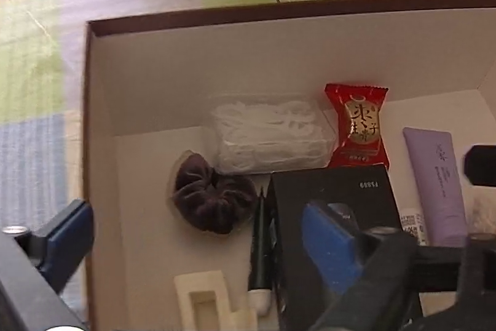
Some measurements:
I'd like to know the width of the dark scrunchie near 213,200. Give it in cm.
5 cm
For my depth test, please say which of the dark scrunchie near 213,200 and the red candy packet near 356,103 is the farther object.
The red candy packet is the more distant one.
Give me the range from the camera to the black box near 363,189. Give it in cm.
Roughly 27 cm.
